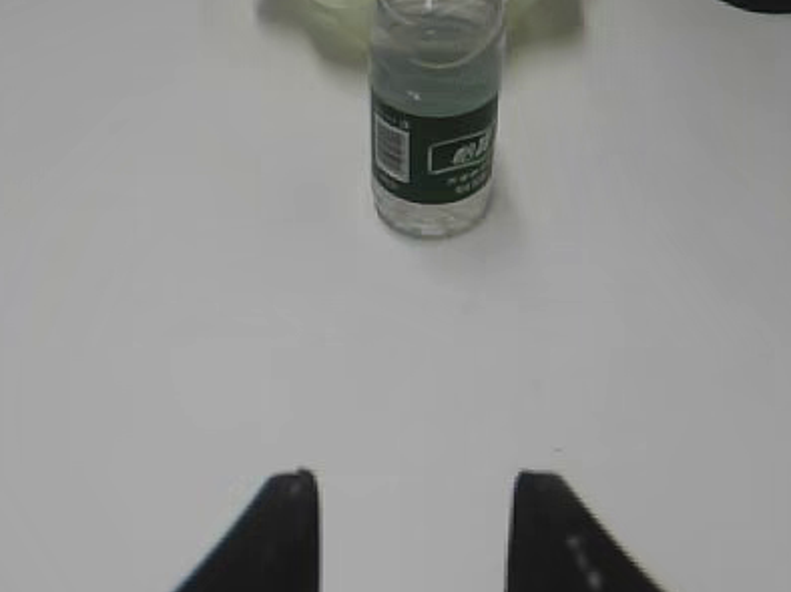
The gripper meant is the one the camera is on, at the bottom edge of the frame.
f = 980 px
Input: How much further along its pointing direction must the tool tip go to reach the level of the bottle at pixel (436, 25)?
Output: 302 millimeters
Input: hand lined up w/ the bottle at pixel (436, 25) to within 20 millimeters? True or false?
Output: false
